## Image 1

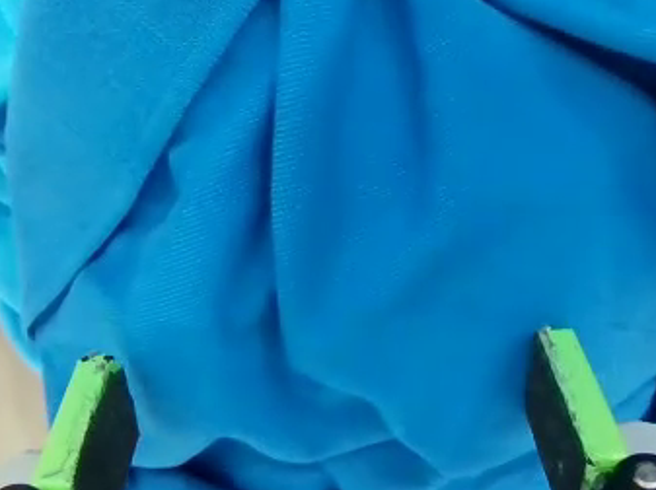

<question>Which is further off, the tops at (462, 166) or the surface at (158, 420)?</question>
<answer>the surface at (158, 420)</answer>
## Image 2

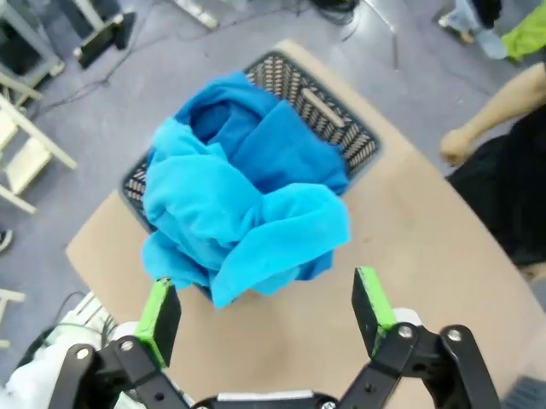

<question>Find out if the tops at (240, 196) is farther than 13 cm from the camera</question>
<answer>yes</answer>
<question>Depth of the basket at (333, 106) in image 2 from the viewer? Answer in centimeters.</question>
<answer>41.1 cm</answer>
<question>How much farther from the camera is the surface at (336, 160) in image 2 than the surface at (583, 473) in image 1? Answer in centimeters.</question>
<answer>26.1 cm</answer>
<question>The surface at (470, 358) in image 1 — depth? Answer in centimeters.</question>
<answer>14.3 cm</answer>
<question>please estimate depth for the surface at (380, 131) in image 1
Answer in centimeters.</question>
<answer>13.0 cm</answer>
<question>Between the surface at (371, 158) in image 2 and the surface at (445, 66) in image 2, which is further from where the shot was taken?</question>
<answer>the surface at (445, 66) in image 2</answer>
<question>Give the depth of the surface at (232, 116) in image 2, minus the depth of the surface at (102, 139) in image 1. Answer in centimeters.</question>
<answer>21.0 cm</answer>
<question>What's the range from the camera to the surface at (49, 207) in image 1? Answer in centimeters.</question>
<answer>14.5 cm</answer>
